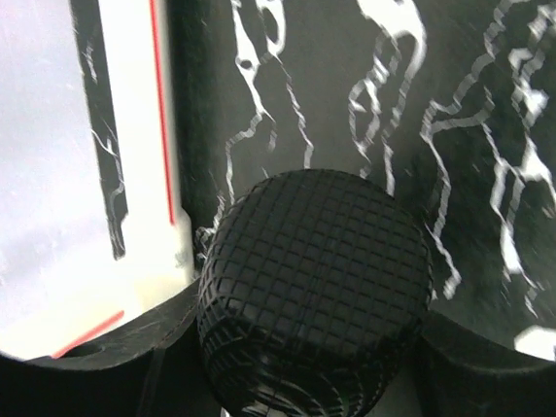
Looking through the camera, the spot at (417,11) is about 0.13 m away.
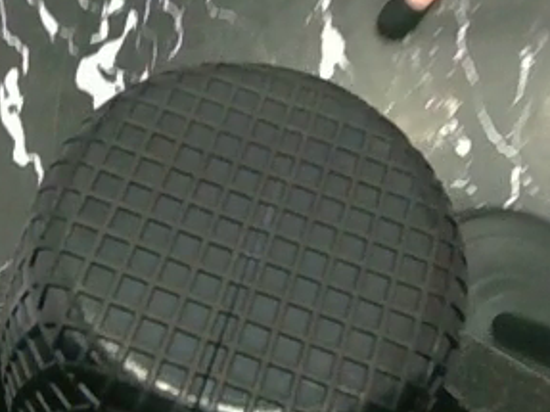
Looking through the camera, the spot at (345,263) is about 0.08 m away.
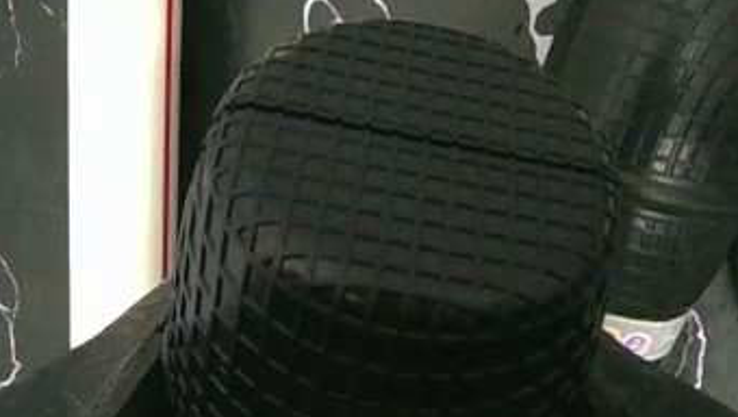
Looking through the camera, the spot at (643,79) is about 0.16 m away.
